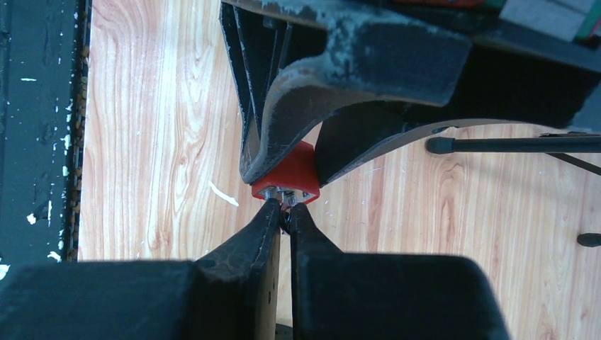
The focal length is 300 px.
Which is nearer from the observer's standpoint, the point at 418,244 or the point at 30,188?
the point at 30,188

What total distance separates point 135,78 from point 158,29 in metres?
0.04

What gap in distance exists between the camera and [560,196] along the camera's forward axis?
39.7cm

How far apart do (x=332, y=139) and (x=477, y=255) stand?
0.32m

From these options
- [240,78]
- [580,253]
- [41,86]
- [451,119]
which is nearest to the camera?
[451,119]

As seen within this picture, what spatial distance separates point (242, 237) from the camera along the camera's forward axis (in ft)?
0.31

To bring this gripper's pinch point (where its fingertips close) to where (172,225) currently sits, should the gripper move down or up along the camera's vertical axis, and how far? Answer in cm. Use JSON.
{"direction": "down", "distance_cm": 3.1}

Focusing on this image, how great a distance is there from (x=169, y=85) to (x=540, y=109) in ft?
0.83

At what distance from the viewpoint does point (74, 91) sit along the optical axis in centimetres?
23.4

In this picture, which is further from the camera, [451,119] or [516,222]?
[516,222]

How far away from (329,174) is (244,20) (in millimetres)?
76

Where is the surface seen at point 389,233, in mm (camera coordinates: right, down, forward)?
(98, 69, 324)

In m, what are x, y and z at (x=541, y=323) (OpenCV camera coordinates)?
(0.325, 0.206, 0.401)

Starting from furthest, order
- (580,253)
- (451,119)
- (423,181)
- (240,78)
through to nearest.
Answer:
(580,253) > (423,181) > (240,78) > (451,119)

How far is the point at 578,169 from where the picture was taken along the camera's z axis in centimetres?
40.3

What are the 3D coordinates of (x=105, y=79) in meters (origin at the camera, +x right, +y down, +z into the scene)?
(-0.152, -0.070, 0.239)

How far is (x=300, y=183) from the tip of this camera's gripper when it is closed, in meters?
0.01

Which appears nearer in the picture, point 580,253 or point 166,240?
point 166,240

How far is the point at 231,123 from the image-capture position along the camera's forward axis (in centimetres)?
26.9

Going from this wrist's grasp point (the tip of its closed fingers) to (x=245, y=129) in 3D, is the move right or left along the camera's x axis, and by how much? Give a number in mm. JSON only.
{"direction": "left", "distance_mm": 18}

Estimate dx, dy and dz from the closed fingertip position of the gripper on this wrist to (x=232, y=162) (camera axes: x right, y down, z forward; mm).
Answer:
(-52, -23, 123)

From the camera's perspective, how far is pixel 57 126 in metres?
0.23

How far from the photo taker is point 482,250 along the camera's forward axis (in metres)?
0.36

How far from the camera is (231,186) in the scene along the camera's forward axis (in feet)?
0.89

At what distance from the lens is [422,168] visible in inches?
13.03

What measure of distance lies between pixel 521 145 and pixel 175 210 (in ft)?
1.01

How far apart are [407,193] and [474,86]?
26.2 cm
